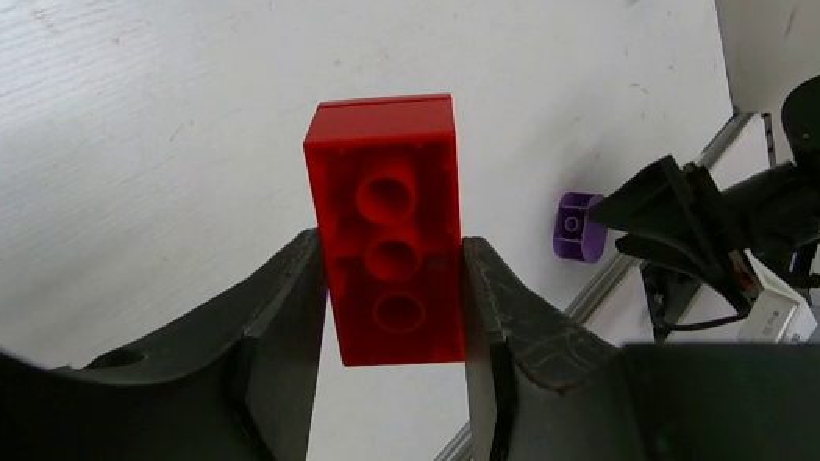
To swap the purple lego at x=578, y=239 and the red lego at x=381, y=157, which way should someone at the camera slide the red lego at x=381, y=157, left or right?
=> Right.
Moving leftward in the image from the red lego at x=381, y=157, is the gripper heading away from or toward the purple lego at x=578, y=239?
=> Away from.
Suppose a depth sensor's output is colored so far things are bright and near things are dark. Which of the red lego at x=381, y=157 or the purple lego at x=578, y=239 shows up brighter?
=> The purple lego.
